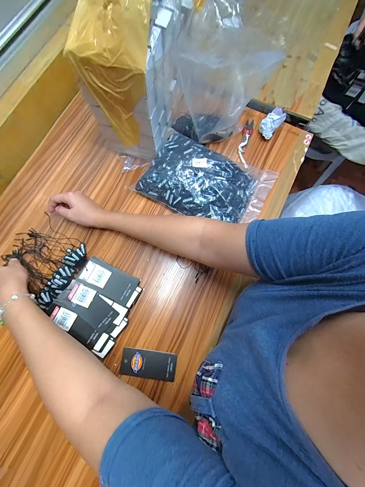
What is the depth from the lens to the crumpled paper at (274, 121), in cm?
48.4
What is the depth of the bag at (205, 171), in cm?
44.6
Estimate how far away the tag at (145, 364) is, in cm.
39.3
